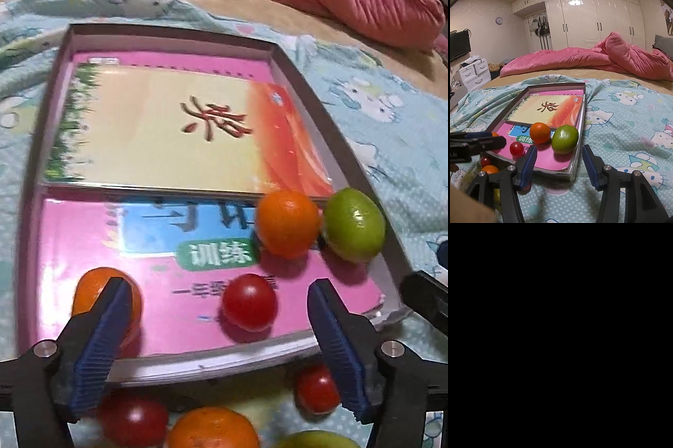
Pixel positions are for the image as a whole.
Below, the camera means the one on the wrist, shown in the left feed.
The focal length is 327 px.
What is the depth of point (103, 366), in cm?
8.3
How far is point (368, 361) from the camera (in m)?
0.072
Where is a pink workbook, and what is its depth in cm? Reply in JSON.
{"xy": [81, 255], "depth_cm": 16.7}
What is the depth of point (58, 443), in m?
0.046
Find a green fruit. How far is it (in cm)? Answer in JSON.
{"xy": [354, 226], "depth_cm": 19.5}
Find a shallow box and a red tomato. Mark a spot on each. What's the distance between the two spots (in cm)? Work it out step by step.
Shallow box: at (351, 176), depth ≈ 24.5 cm
Red tomato: at (249, 303), depth ≈ 15.4 cm
Difference in the image plane ≈ 11.3 cm
Depth difference = 24.5 - 15.4 = 9.1 cm
Straight-line distance = √(difference in the image plane² + depth difference²) = √(11.3² + 9.1²) = 14.5 cm
